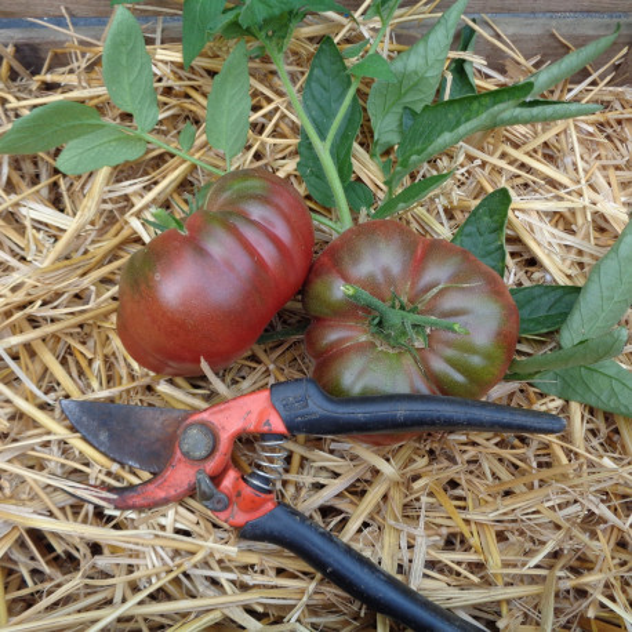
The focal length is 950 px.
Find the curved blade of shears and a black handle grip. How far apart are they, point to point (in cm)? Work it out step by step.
Curved blade of shears: at (129, 431), depth ≈ 40.7 cm
Black handle grip: at (398, 414), depth ≈ 37.5 cm
Offset in the image plane ≈ 11.3 cm
Depth offset = 40.7 - 37.5 = 3.2 cm
Straight-line distance = √(offset in the image plane² + depth offset²) = √(11.3² + 3.2²) = 11.7 cm
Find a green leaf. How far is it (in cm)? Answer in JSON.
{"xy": [322, 119], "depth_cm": 44.4}
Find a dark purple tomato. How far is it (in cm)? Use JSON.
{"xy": [215, 276], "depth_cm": 37.6}
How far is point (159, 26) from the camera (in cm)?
46.3
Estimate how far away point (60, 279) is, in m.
0.441
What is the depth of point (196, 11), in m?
0.402
